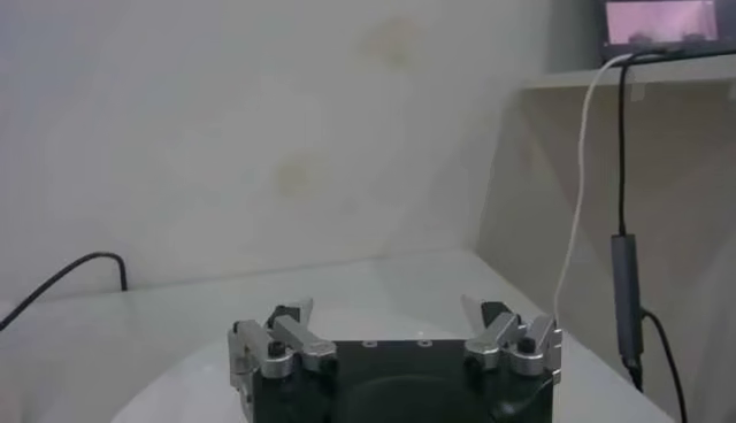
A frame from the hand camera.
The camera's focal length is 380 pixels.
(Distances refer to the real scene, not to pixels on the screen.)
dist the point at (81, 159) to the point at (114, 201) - 6.6 centimeters
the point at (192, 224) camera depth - 53.9 centimeters
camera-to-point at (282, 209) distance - 55.8 centimeters
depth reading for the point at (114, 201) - 51.3 centimeters
